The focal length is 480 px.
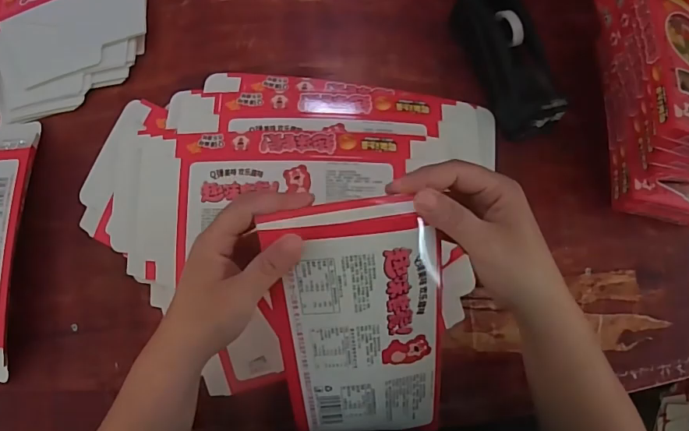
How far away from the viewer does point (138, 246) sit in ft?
1.37

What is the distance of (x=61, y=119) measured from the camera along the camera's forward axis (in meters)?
0.44

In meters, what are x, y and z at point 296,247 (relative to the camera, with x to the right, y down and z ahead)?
(-0.030, 0.020, 0.300)

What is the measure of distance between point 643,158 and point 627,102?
0.06 metres

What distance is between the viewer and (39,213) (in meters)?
0.42

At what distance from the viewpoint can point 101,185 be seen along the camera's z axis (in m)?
0.43

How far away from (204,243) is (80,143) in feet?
0.80

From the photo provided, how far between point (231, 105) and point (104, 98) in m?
0.14

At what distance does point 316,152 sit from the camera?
0.43m

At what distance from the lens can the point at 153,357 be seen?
29.7cm

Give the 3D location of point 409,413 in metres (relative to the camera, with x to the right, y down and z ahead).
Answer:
(0.056, 0.160, 0.368)

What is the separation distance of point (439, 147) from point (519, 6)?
0.544ft

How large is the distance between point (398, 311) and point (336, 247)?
2.59 inches

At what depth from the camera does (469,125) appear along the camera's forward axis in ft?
1.47

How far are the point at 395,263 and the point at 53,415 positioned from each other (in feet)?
1.22

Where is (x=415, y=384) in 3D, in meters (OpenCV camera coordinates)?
(0.058, 0.131, 0.359)

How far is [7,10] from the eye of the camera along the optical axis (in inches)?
17.68

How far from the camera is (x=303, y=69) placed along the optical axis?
460 mm
